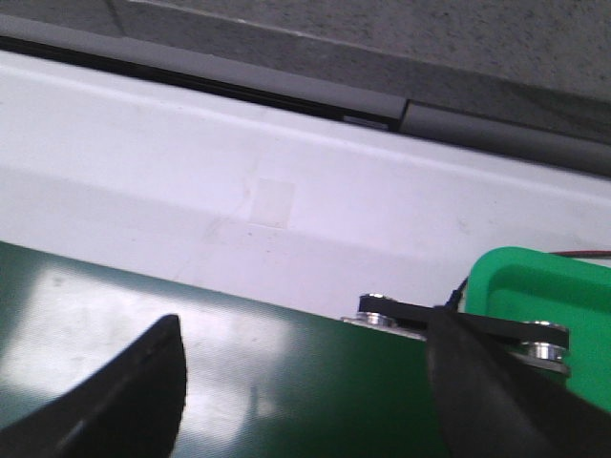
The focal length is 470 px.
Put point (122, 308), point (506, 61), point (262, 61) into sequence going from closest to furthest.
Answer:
point (122, 308) → point (506, 61) → point (262, 61)

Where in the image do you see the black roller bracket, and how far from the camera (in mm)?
[458, 319], 103 mm

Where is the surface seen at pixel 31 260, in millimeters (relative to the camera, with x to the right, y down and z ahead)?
(-155, 24, 271)

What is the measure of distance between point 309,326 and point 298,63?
18.6 cm

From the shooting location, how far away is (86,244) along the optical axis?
34.3 centimetres

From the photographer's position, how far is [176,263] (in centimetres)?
34.1

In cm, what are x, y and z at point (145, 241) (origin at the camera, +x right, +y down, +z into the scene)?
(-11.5, 1.8, 34.6)

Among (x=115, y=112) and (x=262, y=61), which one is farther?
(x=115, y=112)

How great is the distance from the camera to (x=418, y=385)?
0.253 metres

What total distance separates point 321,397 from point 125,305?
0.118 metres

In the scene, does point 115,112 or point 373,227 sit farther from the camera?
point 115,112

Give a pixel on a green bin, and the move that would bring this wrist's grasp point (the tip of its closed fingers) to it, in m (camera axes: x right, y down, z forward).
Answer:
(554, 286), offset (0.172, 0.016, 0.214)

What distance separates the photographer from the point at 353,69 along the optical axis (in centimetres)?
32.9

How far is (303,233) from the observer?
35.7cm

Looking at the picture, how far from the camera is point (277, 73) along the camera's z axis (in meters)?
0.373

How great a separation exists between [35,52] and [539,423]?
18.70 inches

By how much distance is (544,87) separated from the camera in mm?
307

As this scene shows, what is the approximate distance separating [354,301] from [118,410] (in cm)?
27.1

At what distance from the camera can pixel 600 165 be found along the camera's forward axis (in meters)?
0.386

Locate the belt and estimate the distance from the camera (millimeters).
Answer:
(240,381), 250 millimeters
